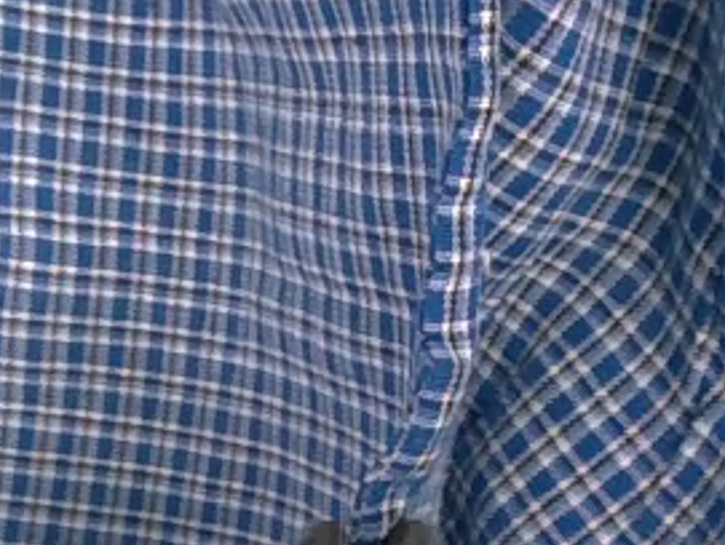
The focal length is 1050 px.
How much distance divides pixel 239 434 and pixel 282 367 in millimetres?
15

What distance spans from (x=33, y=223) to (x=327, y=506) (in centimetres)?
7.3

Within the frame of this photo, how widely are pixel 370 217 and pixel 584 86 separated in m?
0.038

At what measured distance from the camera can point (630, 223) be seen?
0.167 meters

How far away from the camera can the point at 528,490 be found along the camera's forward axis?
0.167 m

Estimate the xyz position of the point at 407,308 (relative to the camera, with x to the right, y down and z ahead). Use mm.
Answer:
(7, 6, 164)

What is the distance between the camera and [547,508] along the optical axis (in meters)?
0.165

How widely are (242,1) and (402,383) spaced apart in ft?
0.226

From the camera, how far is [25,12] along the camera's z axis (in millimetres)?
190

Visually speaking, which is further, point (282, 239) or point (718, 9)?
point (282, 239)

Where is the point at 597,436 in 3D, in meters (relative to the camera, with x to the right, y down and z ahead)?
(0.037, 0.026, 0.164)

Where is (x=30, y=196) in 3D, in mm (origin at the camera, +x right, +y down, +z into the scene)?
(-59, -13, 191)

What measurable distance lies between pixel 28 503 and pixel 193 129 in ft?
0.243

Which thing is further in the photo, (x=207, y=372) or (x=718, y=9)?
(x=207, y=372)

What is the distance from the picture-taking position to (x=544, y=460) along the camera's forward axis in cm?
16.6

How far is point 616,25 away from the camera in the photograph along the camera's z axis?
0.162 meters

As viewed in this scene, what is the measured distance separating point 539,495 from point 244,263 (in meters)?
0.066

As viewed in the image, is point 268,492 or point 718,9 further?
point 268,492

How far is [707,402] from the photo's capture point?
15.9cm

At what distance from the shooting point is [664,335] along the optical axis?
16.3 cm

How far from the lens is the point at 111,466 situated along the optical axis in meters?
0.189
